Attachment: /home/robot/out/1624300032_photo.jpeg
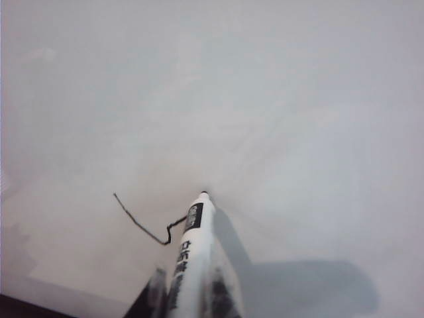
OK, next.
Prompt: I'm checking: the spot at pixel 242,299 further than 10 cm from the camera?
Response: yes

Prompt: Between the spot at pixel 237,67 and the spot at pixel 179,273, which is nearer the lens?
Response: spot at pixel 179,273

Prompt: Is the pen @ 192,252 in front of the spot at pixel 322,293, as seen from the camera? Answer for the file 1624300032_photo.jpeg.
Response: yes

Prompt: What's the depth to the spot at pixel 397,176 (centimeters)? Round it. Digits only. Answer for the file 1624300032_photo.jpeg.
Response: 14

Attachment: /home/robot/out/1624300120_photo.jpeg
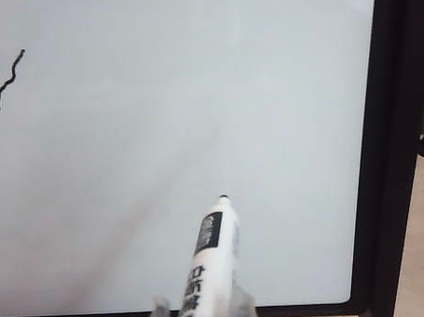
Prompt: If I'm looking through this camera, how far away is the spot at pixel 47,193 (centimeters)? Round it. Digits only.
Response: 35

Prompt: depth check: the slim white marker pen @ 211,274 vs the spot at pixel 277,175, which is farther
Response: spot at pixel 277,175

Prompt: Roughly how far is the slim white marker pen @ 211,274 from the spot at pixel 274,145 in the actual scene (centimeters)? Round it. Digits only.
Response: 21

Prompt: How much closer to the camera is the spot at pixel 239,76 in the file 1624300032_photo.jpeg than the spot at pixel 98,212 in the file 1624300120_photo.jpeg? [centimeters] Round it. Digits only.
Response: 21

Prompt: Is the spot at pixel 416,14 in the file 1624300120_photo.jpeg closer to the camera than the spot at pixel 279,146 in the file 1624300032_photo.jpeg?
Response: no

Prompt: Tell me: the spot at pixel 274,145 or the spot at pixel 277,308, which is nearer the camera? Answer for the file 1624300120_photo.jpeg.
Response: spot at pixel 274,145

